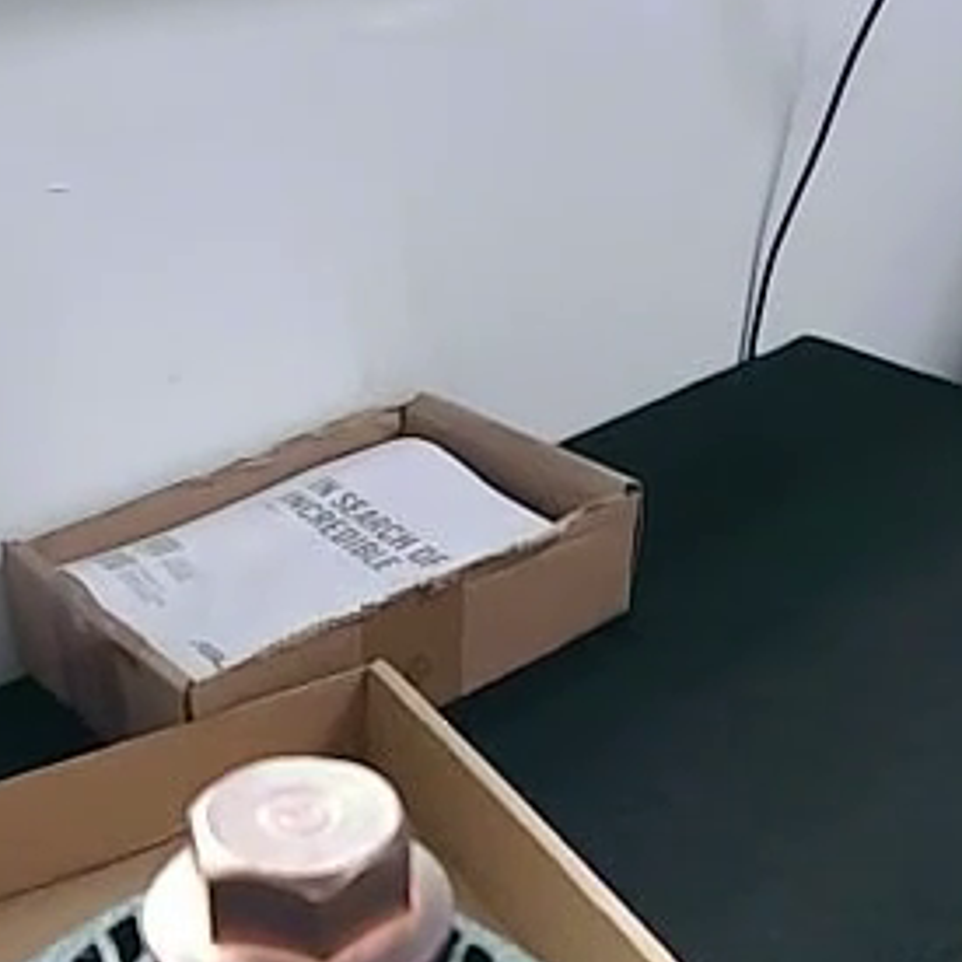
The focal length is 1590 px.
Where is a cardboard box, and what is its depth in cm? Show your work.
Pixel: (460, 631)
Opposite edges: (51, 688), (617, 475)
Apparent size = sqrt((617 - 51)^2 + (688 - 475)^2) = 605 px
Physical size ≈ 20.7 cm
Depth = focal length * physical size / apparent size = 1590 * 20.7 / 605 = 54.4 cm
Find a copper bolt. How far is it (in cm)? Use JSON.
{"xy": [302, 911], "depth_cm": 10.4}
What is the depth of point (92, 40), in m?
0.490
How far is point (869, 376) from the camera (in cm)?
78.4
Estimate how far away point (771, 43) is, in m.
0.709
